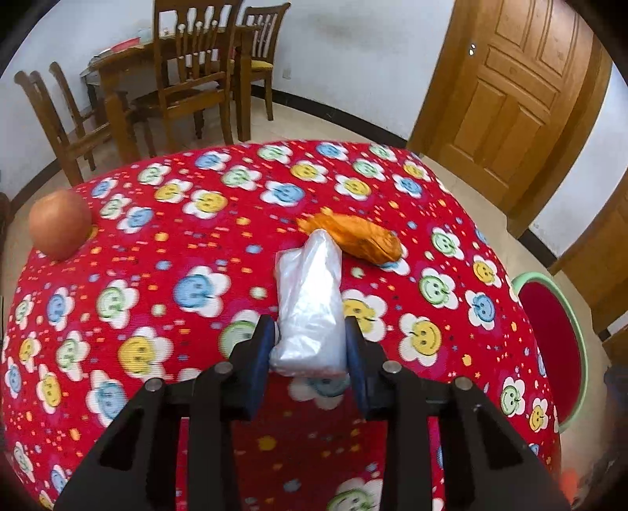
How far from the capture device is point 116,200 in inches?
7.62

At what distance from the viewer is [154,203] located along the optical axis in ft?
0.64

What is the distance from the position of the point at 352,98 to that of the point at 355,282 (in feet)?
5.56

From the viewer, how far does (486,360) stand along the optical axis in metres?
0.14

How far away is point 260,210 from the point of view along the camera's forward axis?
0.20m

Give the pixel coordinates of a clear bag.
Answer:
[310, 298]

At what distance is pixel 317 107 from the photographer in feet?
5.24

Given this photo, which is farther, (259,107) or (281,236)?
(259,107)

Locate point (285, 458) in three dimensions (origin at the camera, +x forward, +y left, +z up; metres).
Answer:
(0.097, 0.014, -0.106)

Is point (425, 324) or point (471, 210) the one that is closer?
point (425, 324)

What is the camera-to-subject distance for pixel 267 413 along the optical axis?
0.11m

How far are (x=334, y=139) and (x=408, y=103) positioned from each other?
553 mm

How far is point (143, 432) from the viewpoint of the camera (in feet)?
0.13

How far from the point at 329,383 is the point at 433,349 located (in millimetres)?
77

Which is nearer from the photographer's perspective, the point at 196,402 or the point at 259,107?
the point at 196,402

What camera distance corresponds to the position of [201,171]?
8.94 inches

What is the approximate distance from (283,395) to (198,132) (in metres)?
1.66

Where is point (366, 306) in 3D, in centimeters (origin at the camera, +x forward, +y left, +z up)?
(15.9, -3.7, -3.1)
